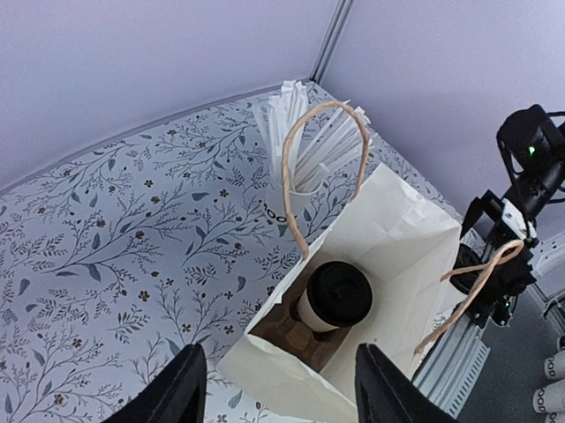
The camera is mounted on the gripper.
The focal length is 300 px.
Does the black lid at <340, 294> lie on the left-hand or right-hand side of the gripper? right
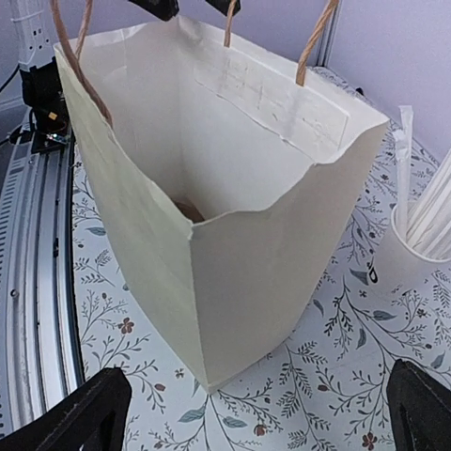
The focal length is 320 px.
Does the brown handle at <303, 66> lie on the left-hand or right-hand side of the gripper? right
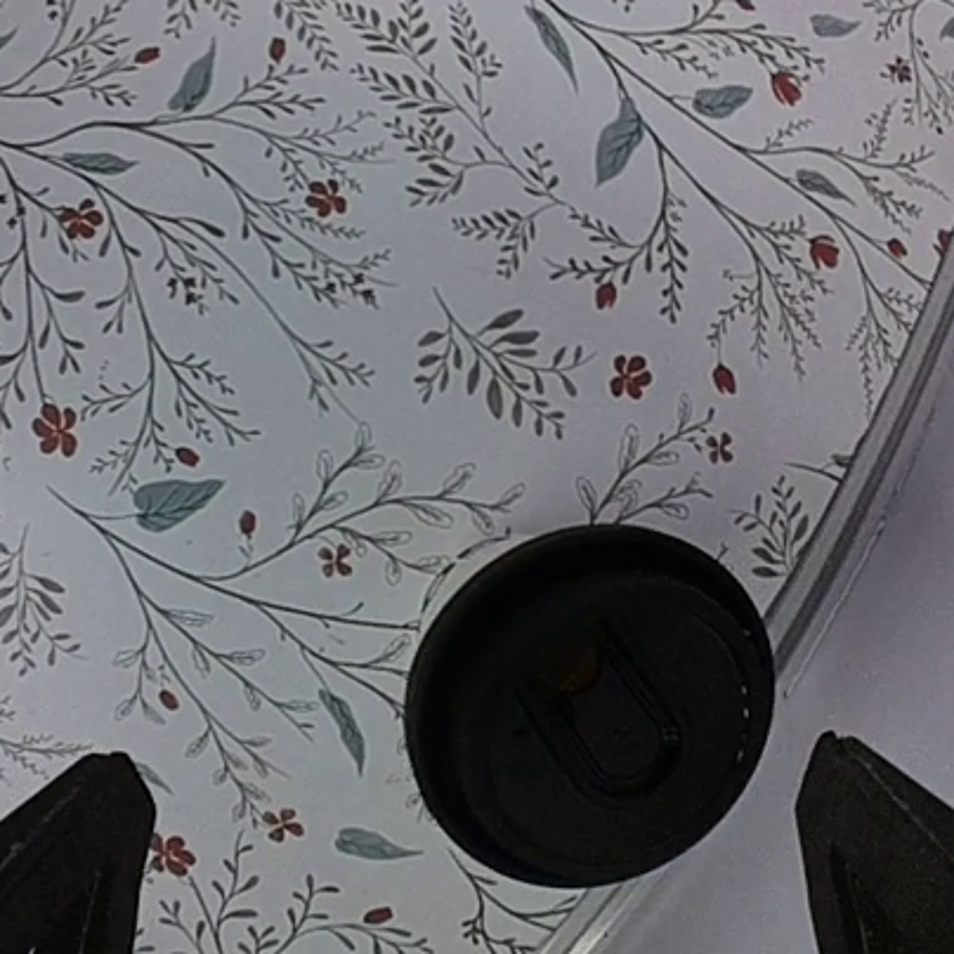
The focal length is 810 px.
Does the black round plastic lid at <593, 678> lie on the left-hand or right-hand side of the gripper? right
